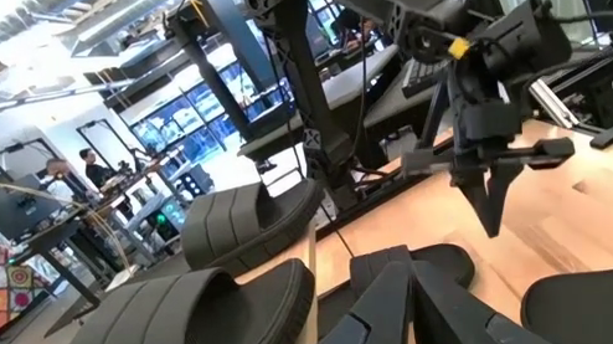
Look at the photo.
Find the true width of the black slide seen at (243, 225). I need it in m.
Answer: 0.129
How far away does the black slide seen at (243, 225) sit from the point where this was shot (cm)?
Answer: 38.7
